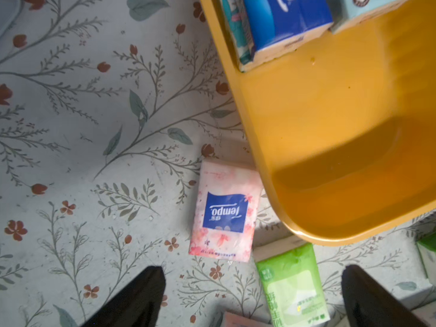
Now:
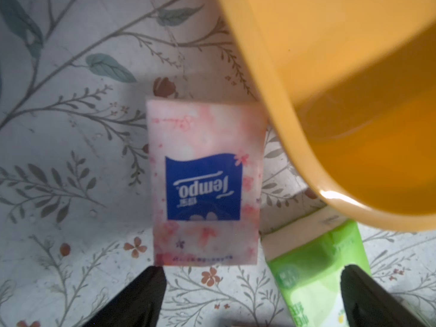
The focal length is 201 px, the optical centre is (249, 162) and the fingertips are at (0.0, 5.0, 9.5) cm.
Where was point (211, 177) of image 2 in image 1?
[230, 206]
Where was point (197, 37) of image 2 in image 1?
[230, 125]
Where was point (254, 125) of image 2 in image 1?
[256, 181]
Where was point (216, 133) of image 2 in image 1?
[236, 183]
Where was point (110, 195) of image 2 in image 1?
[163, 208]
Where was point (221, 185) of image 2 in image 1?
[235, 211]
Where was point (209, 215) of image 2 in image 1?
[226, 227]
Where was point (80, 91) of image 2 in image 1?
[161, 146]
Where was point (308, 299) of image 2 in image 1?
[278, 291]
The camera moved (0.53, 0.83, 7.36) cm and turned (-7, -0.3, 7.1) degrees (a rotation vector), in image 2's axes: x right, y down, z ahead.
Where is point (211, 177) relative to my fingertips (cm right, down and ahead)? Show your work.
Match in image 1: (230, 206)
Lens distortion: small
Without the rotation = (230, 206) rotated by (7, 0.3, -7.1) degrees = (235, 183)
Parallax in x = 235 - 211 = 24 px
Pixels from centre = 235 - 249 = -14 px
Depth = (focal length · move right - pixels from centre · move ahead) / parallax = (201 · 0.53 - (-14) · 7.36) / 24 = (106.53 - (-103.04)) / 24 = 209.57 / 24 = 8.7 cm
Right of the camera = (x - centre x) · depth / focal length = (211 - 249) · 8.7 / 201 = -1.6 cm
Down from the camera = (y - centre y) · depth / focal length = (177 - 162) · 8.7 / 201 = 0.6 cm
Offset = (right, down, depth) - fingertips = (-1.6, 0.6, 8.7) - (0.0, 5.0, 9.5) = (-1.6, -4.4, -0.8) cm
Between the fingers? no
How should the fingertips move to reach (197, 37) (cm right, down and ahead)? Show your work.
Match in image 1: (230, 125)
Lens distortion: small
Without the rotation = (230, 125) rotated by (7, 0.3, -7.1) degrees = (224, 102)
Parallax in y = 102 - 37 = 65 px
Pixels from centre = 102 - 162 = -60 px
Depth = (focal length · move down - pixels from centre · move ahead) / parallax = (201 · 0.83 - (-60) · 7.36) / 65 = (166.83 - (-441.6)) / 65 = 608.43 / 65 = 9.4 cm
Right of the camera ≈ -2.5 cm
Down from the camera ≈ -5.5 cm
Offset = (right, down, depth) - fingertips = (-2.5, -5.5, 9.4) - (0.0, 5.0, 9.5) = (-2.5, -10.5, -0.1) cm
Between the fingers? no
